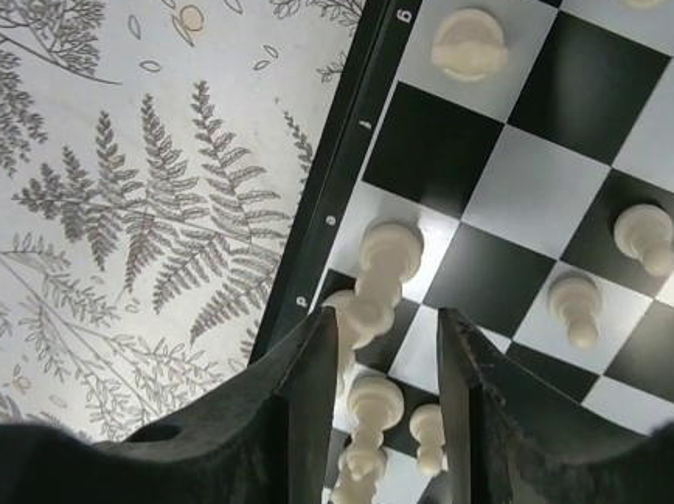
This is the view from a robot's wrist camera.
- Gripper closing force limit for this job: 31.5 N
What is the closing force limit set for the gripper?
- 31.5 N
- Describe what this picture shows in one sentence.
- A black gripper is held over a black and white chessboard with cream-coloured chess pieces, next to a pale surface printed with ferns and other plants.
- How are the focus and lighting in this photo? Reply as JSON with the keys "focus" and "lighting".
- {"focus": "slightly soft", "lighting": "bright enough to see the scene clearly"}
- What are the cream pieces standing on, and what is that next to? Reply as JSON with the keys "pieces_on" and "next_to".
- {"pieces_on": "chessboard", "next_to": "pale surface with a printed plant pattern"}
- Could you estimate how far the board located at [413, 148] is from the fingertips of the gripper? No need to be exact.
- 54 mm away.
